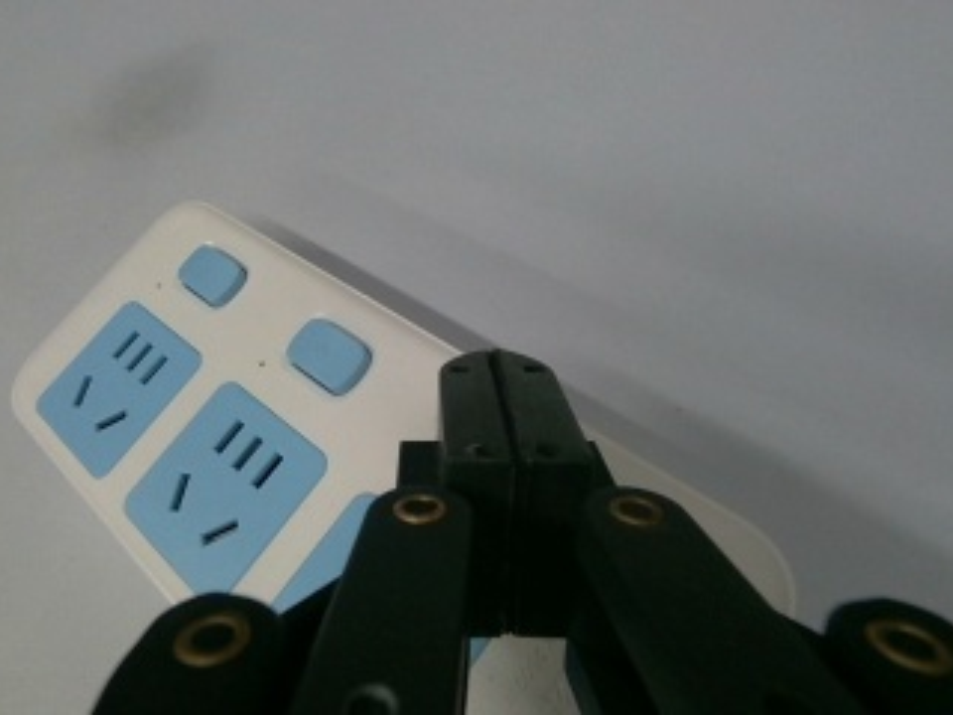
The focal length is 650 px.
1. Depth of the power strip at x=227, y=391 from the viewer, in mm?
Looks like 135mm.
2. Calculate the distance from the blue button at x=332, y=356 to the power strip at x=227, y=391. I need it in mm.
24mm
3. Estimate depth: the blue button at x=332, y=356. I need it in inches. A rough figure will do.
It's about 5in away.
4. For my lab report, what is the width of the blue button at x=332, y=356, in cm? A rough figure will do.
Something like 1cm.
